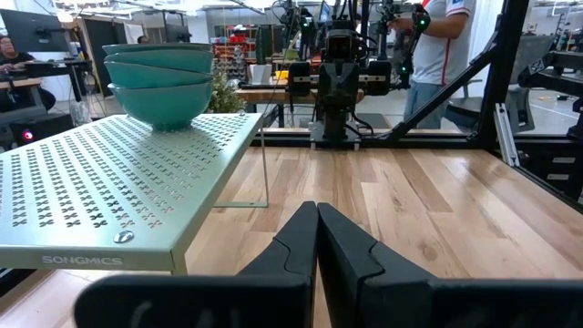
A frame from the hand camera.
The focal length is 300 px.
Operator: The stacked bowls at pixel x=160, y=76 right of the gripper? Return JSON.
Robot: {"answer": false}
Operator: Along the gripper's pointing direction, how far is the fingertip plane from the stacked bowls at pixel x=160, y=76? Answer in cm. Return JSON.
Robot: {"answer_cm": 23.7}
